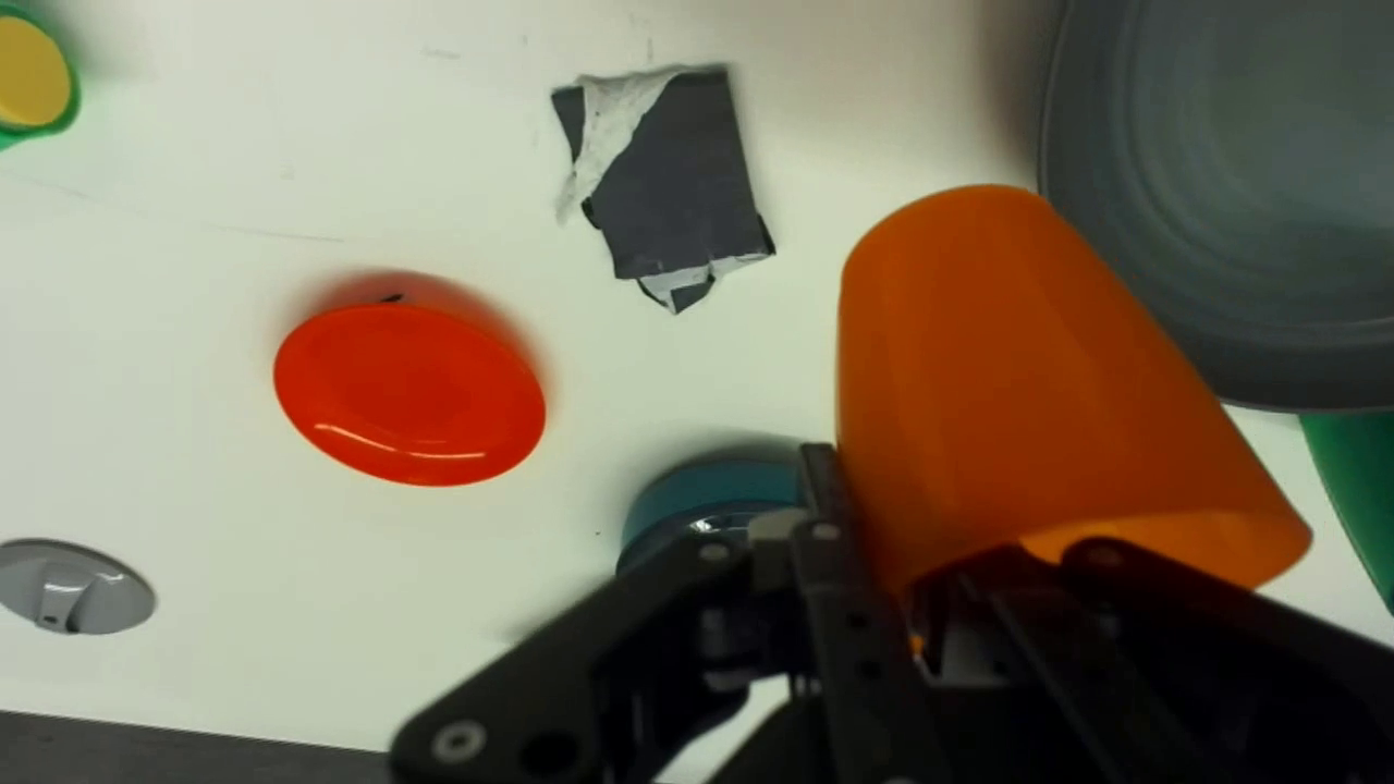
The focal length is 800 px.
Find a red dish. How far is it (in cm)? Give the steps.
Position in the image: (407, 399)
Endpoints: (273, 366), (545, 422)
Apparent size = sqrt((545 - 273)^2 + (422 - 366)^2) = 278 px
Real size: about 9.5 cm
Depth = focal length * real size / apparent size = 800 * 9.5 / 278 = 27.3 cm
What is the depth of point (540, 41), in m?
0.21
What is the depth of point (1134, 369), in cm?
13.2
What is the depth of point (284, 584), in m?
0.40
